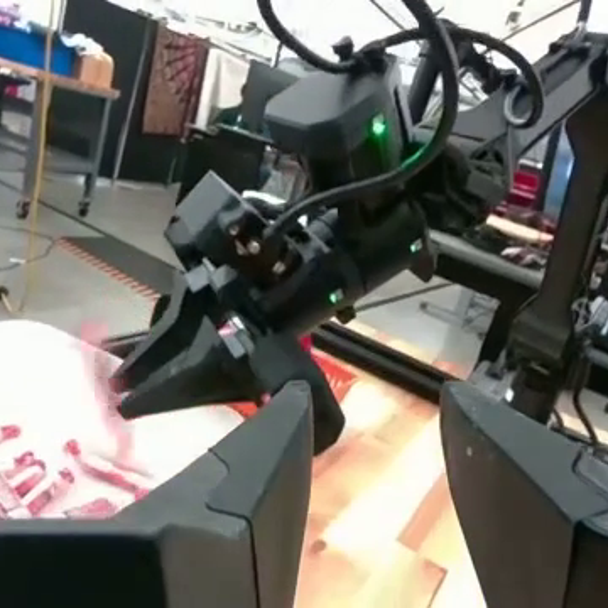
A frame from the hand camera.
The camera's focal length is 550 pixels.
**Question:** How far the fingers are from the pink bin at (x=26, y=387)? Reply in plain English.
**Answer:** About 14.3 inches.

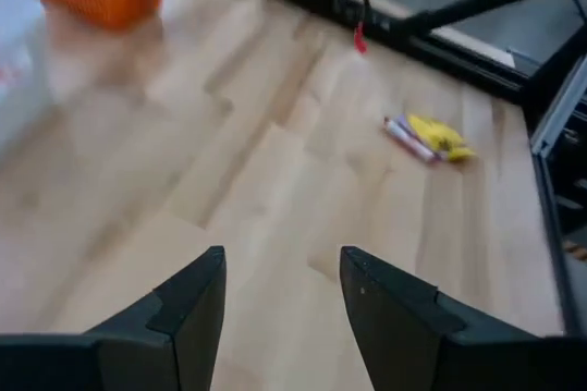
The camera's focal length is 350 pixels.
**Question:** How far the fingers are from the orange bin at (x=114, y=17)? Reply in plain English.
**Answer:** About 15.1 inches.

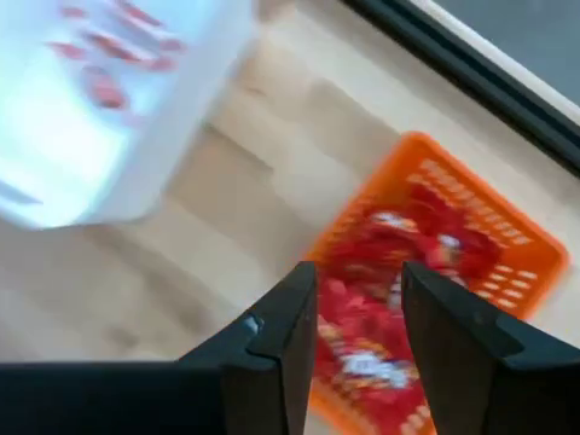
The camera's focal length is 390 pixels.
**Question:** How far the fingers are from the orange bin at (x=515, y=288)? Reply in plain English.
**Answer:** About 6.1 inches.

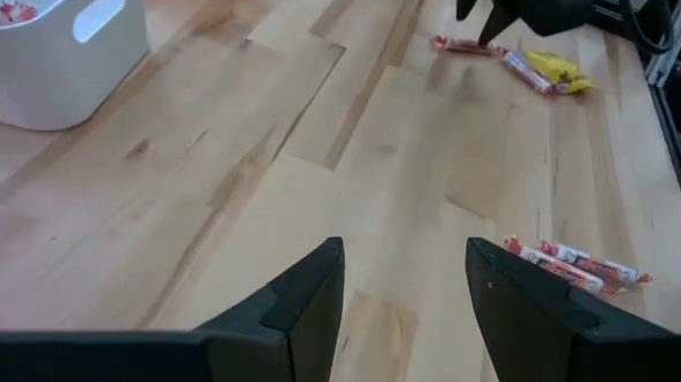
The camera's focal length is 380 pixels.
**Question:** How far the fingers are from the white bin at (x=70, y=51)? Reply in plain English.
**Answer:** About 9.6 inches.

